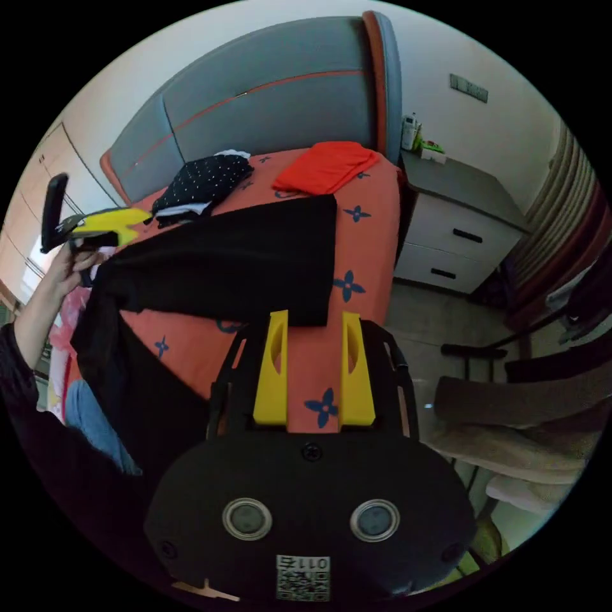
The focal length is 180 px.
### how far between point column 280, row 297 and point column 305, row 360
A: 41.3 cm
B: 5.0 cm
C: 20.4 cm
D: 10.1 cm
D

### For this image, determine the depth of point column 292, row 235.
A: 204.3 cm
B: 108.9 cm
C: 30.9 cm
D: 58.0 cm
C

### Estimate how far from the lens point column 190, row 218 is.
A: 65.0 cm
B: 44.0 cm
B

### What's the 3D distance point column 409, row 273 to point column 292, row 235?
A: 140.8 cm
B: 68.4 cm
B

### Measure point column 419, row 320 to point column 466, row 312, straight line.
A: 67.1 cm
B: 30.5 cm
B

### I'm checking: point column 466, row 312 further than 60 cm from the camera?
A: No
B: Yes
B

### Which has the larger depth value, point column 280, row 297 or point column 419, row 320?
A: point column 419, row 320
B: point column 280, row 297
A

